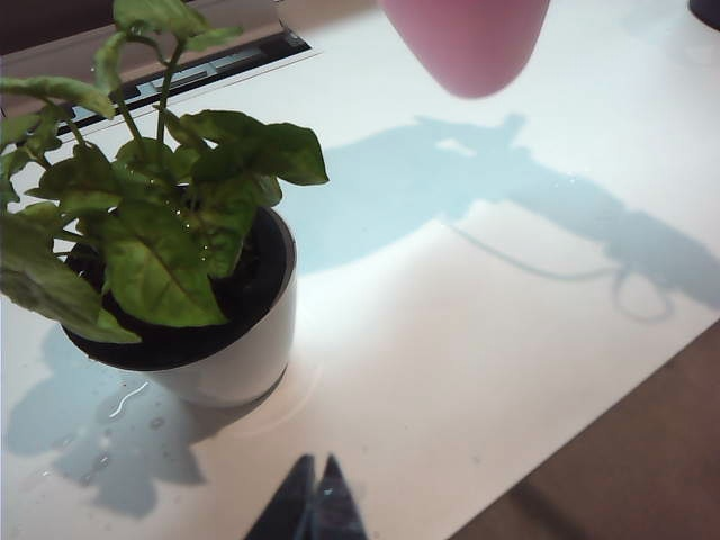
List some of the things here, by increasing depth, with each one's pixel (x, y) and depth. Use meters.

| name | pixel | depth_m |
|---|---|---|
| green potted plant | [168, 258] | 0.209 |
| black round object | [268, 260] | 0.314 |
| pink plastic object | [474, 48] | 0.359 |

